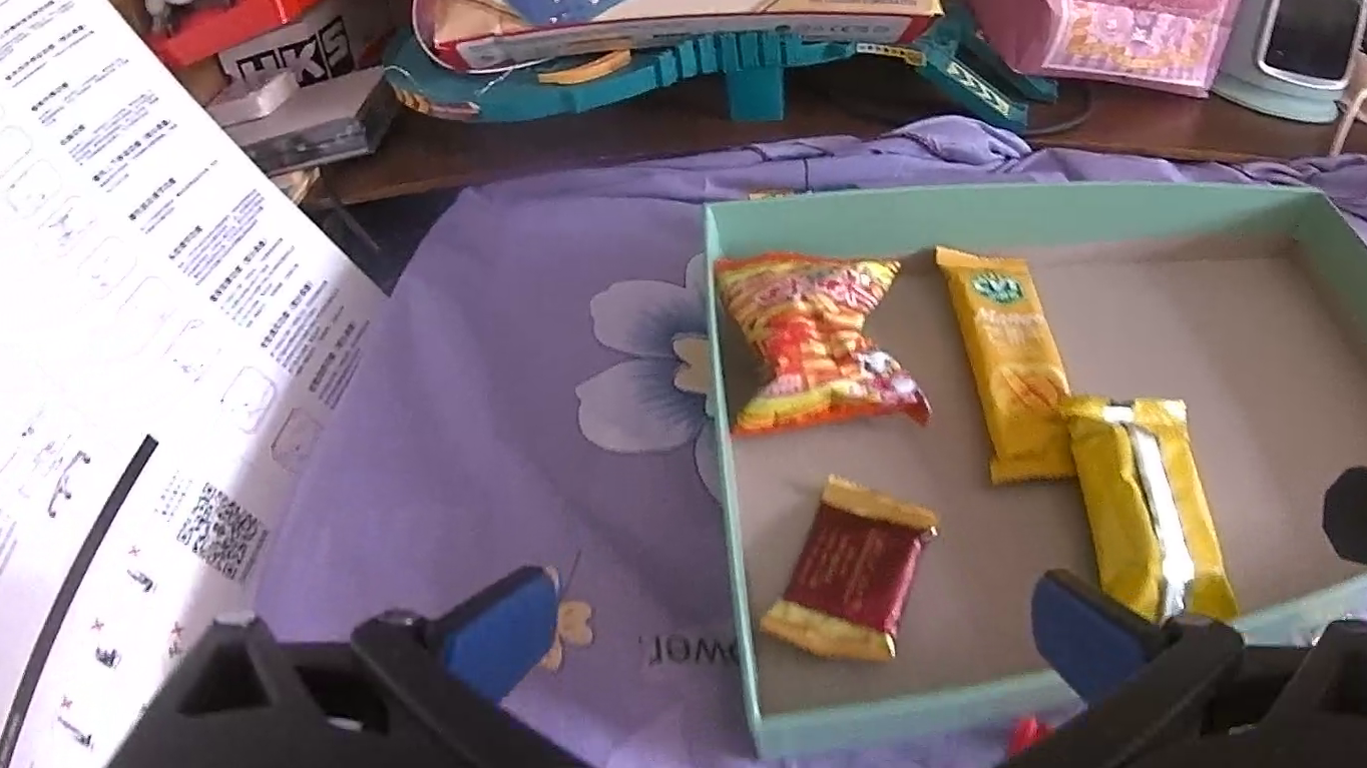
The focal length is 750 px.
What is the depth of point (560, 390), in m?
0.34
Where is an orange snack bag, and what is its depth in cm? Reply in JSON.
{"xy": [818, 343], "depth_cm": 30.6}
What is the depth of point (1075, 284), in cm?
38.7
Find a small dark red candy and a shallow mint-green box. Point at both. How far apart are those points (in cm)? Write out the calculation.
Small dark red candy: at (847, 569), depth ≈ 27.6 cm
Shallow mint-green box: at (984, 204), depth ≈ 36.0 cm
Offset in the image plane ≈ 17.9 cm
Depth offset = 36.0 − 27.6 = 8.4 cm
Straight-line distance = √(offset in the image plane² + depth offset²) = √(17.9² + 8.4²) = 19.8 cm
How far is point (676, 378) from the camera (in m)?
0.35
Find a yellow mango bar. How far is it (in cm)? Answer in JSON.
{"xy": [1012, 363], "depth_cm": 33.1}
